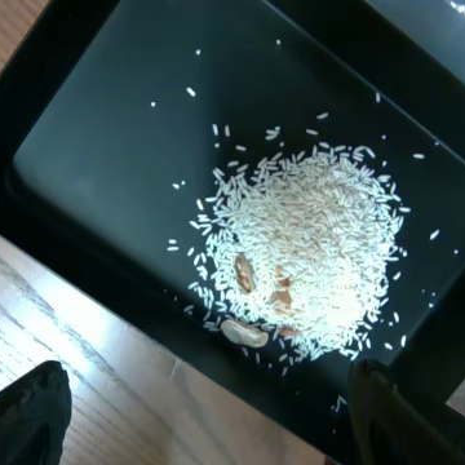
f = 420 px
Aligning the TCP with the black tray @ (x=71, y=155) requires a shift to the left.
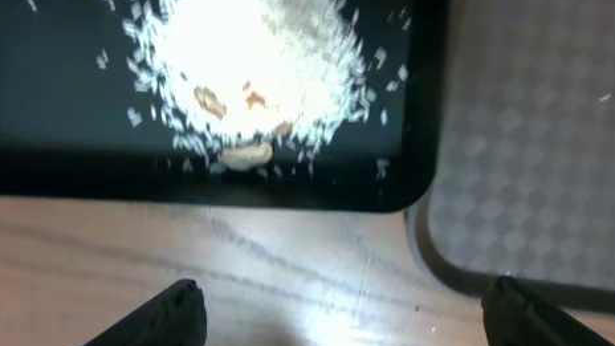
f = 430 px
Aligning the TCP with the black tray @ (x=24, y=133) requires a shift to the left.
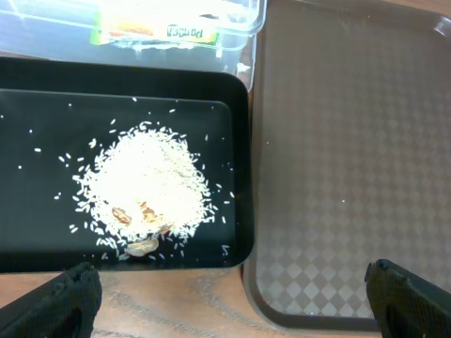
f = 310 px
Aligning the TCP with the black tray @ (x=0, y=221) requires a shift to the left.
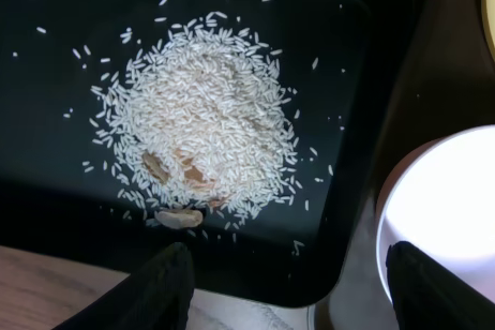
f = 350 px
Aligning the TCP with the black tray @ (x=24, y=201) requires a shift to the left.
